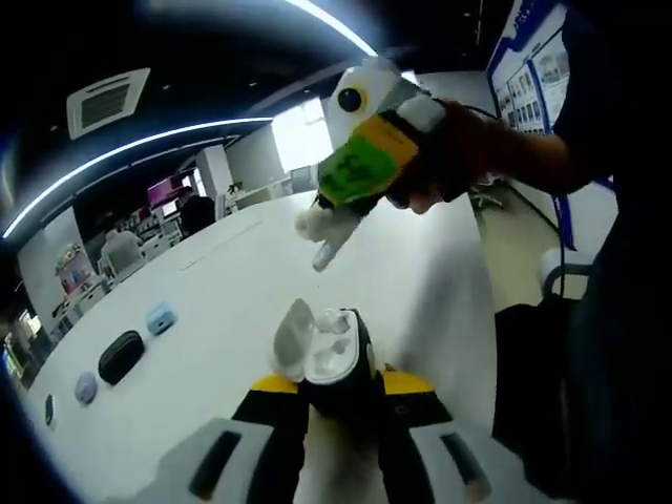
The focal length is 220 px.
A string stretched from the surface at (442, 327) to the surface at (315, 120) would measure 5.48 m.
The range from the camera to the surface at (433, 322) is 0.15 m.
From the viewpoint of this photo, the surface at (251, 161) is 5.46 m away.
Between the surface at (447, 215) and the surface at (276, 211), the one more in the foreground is the surface at (447, 215).
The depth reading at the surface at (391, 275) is 0.22 m.
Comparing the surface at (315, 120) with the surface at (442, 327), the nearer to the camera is the surface at (442, 327).
